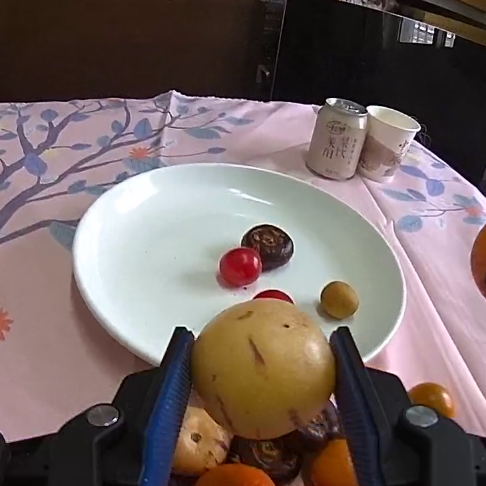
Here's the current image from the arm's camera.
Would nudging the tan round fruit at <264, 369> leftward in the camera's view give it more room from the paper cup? yes
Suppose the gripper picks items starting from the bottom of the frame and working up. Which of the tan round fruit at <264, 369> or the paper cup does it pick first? the tan round fruit
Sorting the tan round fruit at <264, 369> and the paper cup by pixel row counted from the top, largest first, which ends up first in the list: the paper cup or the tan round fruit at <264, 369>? the tan round fruit
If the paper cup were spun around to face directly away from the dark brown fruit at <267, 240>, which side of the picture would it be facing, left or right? right
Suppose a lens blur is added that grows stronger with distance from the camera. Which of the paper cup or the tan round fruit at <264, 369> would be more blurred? the paper cup
